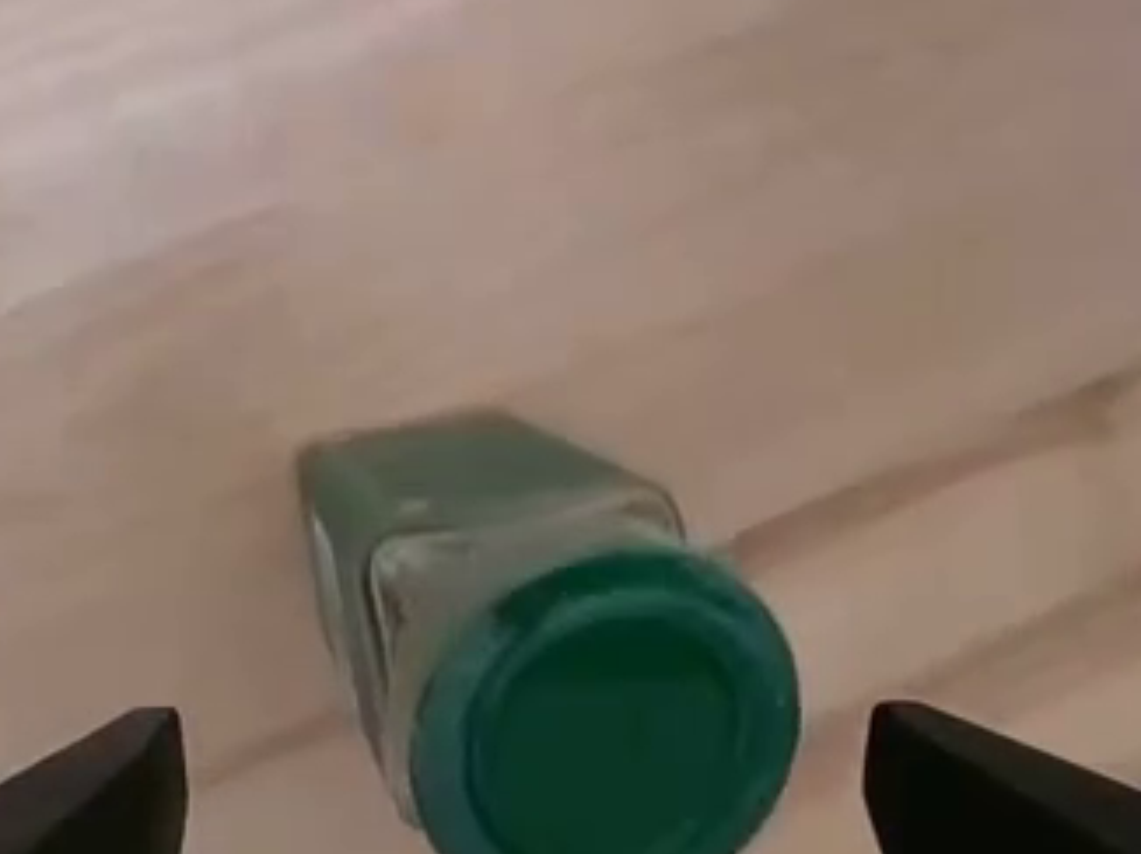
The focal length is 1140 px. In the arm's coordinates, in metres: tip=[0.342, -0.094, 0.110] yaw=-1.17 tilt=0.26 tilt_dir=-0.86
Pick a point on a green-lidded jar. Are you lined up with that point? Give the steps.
Green-lidded jar: at (565, 663)
Spot straight below the gripper: (491, 734)
Gap right in the image ≈ 0.008 m
Gap up in the image ≈ 0.008 m
Image right, in the arm's axes = (cos(yaw), sin(yaw)) = (cos(-1.17), sin(-1.17)) = (0.390, -0.921)
Image up, in the arm's axes = (-sin(yaw), cos(yaw)) = (0.921, 0.390)
Move = gap right · image right + gap up · image up = 0.008 · (0.390, -0.921) + 0.008 · (0.921, 0.390) = (0.010, -0.004) m
Target = tip + move = (0.342, -0.094) + (0.010, -0.004) = (0.352, -0.098) m
Length of the move = √(0.010² + (-0.004)²) = 0.011 m
Lined up (within 0.02 m)? 0.011 < 0.02, so yes
